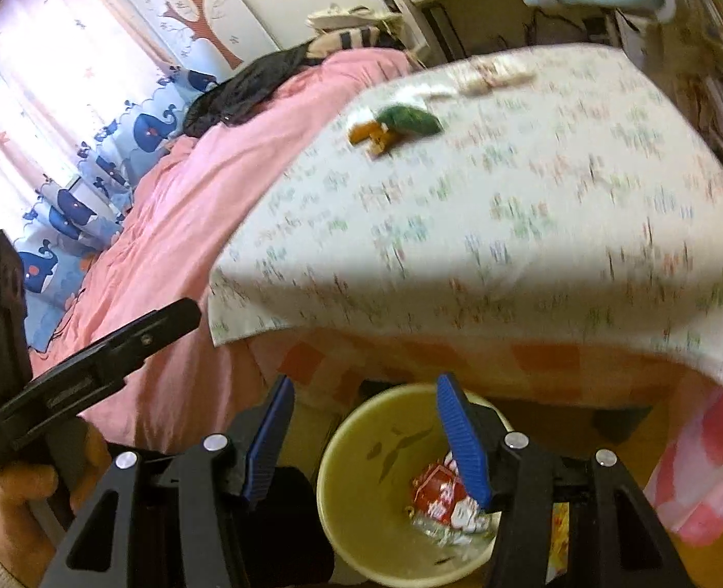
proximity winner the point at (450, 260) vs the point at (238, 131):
The point at (450, 260)
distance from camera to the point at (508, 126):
23.8 centimeters
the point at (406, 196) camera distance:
23.6 centimeters
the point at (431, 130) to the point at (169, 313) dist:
28.5 centimeters
